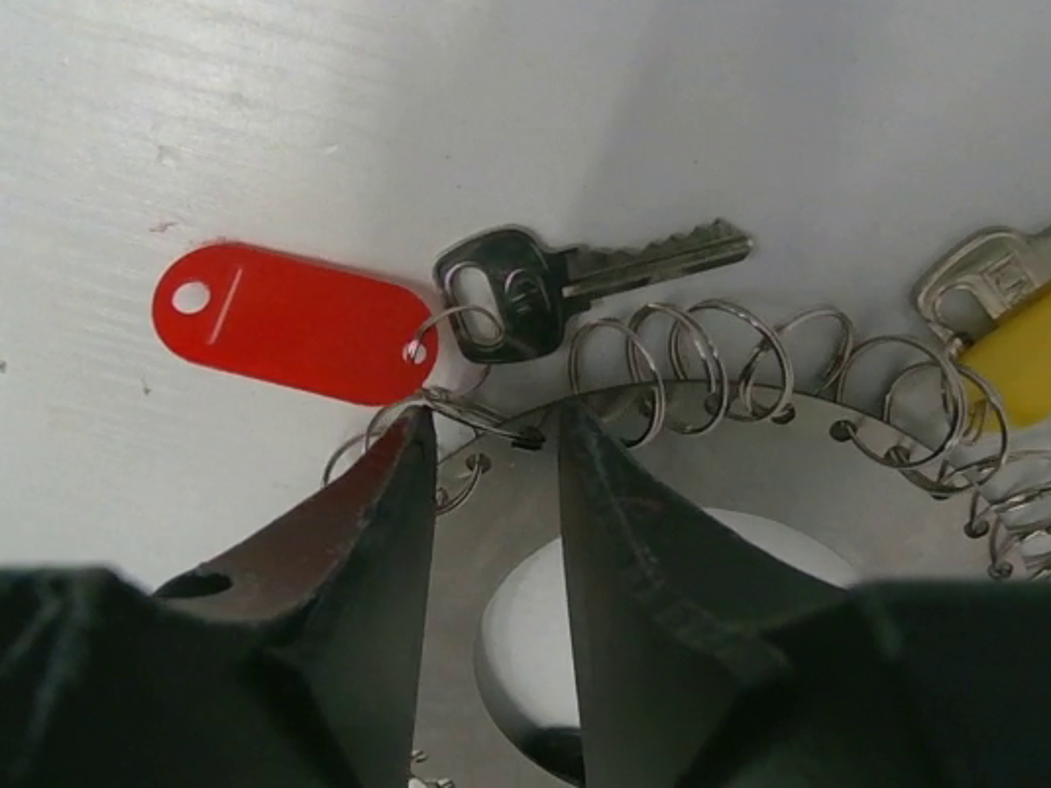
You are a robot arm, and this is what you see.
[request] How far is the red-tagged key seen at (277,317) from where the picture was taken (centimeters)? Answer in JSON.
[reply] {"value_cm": 15.2}
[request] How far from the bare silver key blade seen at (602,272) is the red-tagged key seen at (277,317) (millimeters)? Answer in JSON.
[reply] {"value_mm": 58}
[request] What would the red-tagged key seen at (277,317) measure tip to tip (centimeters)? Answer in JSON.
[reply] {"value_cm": 5.2}
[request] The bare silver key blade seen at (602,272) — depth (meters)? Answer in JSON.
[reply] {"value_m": 0.143}
